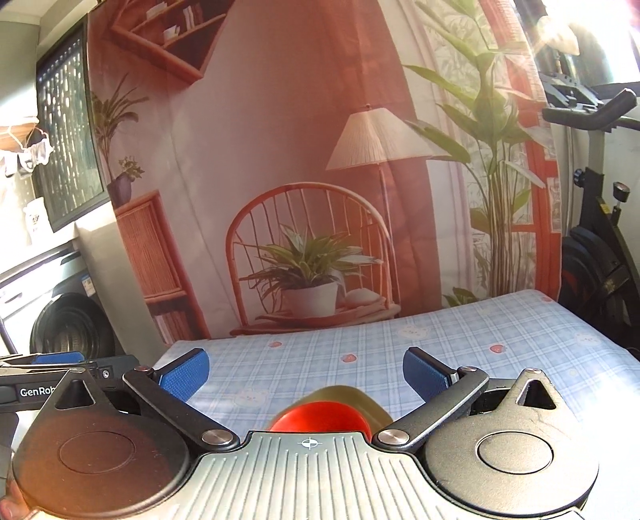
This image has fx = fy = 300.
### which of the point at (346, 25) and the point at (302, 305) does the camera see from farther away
The point at (302, 305).

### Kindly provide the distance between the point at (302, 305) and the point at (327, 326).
8.5 cm.

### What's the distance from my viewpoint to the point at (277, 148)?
63.2 cm.

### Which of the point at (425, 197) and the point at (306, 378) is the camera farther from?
The point at (425, 197).

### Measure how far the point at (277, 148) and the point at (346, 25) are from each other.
35.2 cm.

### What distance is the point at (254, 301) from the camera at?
79.0 cm.

